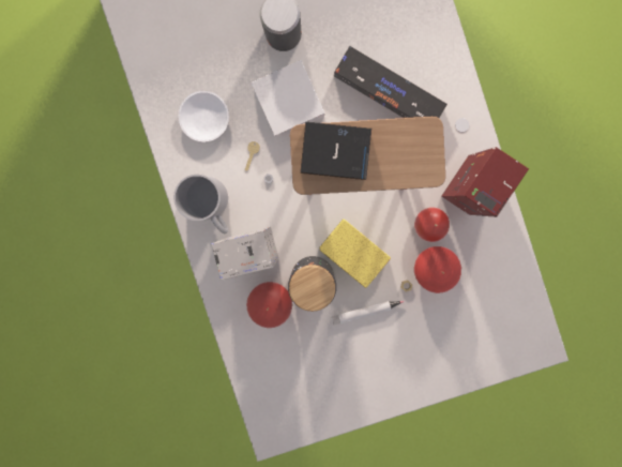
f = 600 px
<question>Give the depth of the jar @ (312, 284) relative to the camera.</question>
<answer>96.4 cm.</answer>
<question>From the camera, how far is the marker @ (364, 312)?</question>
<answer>109.7 cm.</answer>
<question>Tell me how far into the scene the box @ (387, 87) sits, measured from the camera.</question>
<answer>105.2 cm.</answer>
